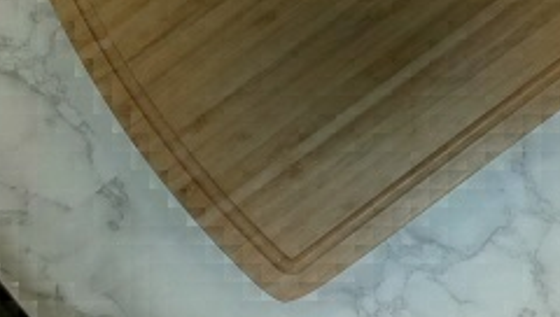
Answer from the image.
The estimated depth of the cutting board near (318, 101) from the camera is 44.8 cm.
The camera sees the point at (143, 234) at a depth of 47.7 cm.
The Euclidean distance from the cutting board near (318, 101) to the point at (169, 40) measures 10.3 cm.
The point at (169, 40) is at a depth of 46.4 cm.
As far as I can tell, the point at (141, 10) is 46.8 cm from the camera.
